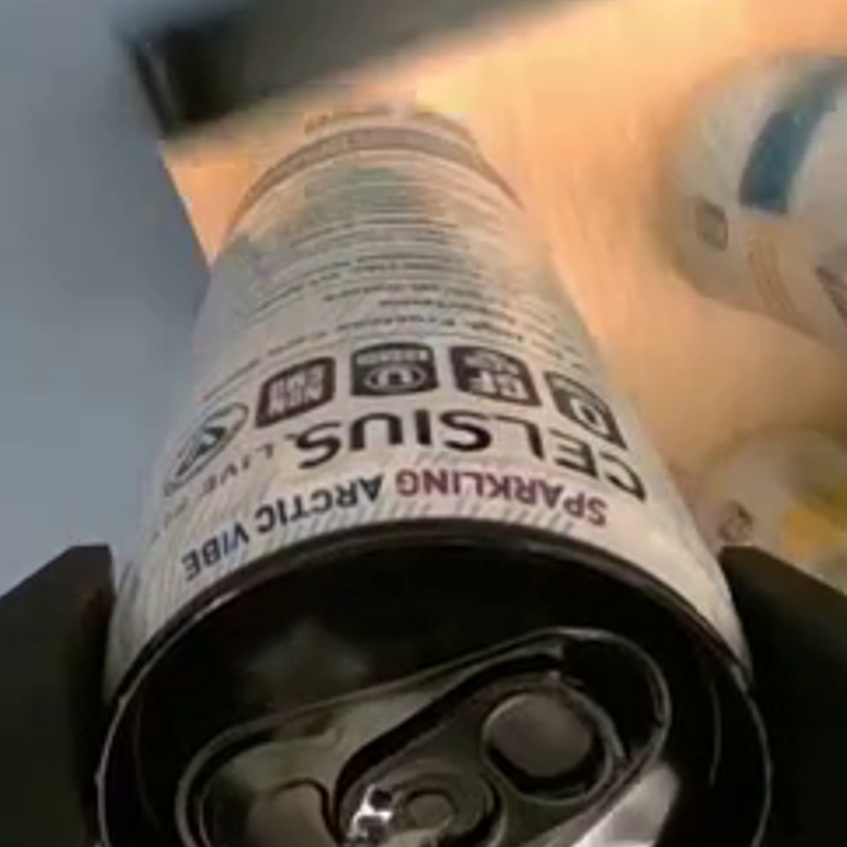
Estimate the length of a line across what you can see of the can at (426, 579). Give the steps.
Real size ≈ 5.2 cm
Opposite edges: (102, 753), (658, 455)
Apparent size = √((658 − 102)² + (753 − 455)²) = 631 px
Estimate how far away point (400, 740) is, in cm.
8.4
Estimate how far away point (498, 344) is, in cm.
10.4
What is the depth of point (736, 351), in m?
0.243
